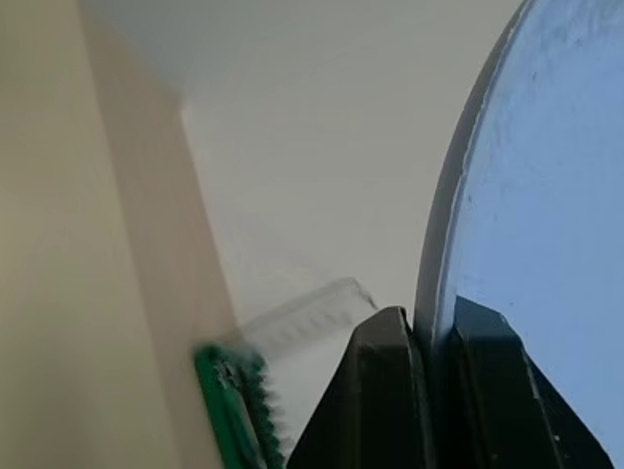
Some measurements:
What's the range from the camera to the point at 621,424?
Close to 12.7 cm.
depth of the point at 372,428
Depth: 6.5 cm.
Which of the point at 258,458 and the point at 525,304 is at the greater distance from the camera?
It's the point at 258,458.
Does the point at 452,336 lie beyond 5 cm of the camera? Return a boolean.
True
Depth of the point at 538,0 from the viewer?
Maybe 9.3 cm.
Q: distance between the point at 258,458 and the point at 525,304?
Close to 46.8 cm.
